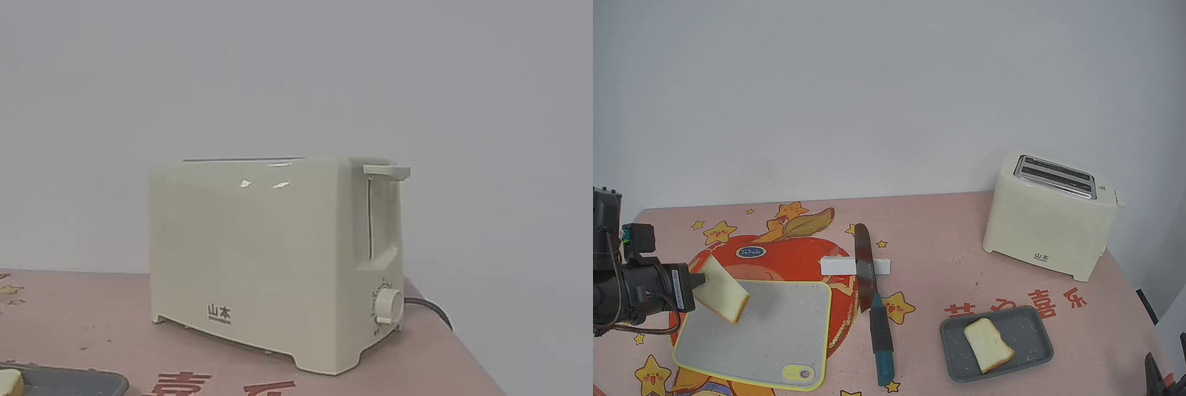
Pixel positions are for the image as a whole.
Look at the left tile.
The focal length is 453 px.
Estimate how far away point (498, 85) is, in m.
0.66
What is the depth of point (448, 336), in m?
0.40
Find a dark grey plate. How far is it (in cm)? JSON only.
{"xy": [52, 393], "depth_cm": 25.6}
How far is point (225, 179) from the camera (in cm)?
35.9
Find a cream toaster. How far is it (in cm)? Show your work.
Position in the image: (269, 259)
Edges: (275, 352), (279, 158)
Size in the image = sqrt((279 - 275)^2 + (352 - 158)^2) = 194 px
Real size: about 15.0 cm
Depth = focal length * real size / size in the image = 453 * 15.0 / 194 = 35.0 cm
